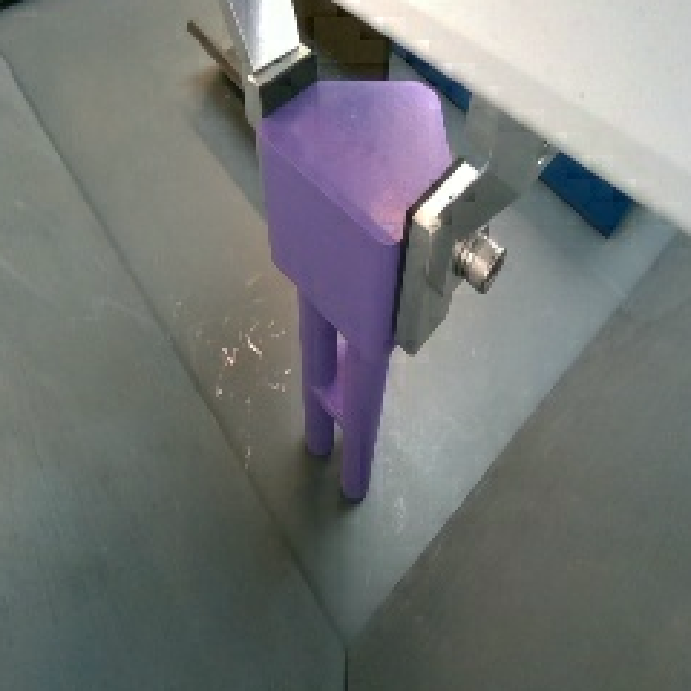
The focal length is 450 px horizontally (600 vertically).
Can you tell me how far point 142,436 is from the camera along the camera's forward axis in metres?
0.20

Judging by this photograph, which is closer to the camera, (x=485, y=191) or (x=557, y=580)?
(x=485, y=191)

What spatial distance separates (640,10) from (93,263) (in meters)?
0.27

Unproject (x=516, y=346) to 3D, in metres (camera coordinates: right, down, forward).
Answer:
(0.106, 0.001, 0.282)

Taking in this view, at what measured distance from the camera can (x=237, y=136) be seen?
0.34 m

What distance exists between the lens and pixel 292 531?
23.0 cm

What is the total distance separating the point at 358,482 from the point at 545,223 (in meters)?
0.21

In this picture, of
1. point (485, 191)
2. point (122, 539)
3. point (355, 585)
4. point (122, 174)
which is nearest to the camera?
point (485, 191)

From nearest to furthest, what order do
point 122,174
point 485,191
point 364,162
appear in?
point 485,191, point 364,162, point 122,174

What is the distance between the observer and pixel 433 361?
0.27 m

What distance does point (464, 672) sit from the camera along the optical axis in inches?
6.58

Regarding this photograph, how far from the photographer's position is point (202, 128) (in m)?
0.34

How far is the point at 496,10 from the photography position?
73mm

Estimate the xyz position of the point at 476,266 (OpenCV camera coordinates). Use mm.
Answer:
(31, -14, 107)

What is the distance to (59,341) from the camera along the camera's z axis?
203 millimetres

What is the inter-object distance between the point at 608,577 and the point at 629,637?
0.064 ft

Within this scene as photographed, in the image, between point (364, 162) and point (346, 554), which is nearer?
point (364, 162)

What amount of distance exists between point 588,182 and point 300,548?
0.876 feet

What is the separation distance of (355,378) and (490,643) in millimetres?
91

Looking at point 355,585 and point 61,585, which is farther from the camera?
point 355,585

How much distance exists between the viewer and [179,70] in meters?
0.37

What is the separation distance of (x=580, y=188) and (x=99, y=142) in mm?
356

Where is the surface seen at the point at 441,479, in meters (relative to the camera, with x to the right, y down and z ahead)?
(0.052, 0.054, 0.246)
